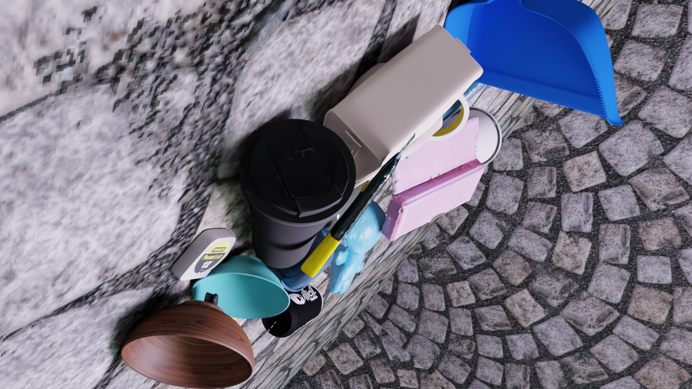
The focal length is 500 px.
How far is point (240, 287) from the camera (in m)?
0.608
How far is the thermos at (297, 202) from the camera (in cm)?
53.3
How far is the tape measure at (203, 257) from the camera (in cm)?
54.7
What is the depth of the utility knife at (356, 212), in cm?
50.2
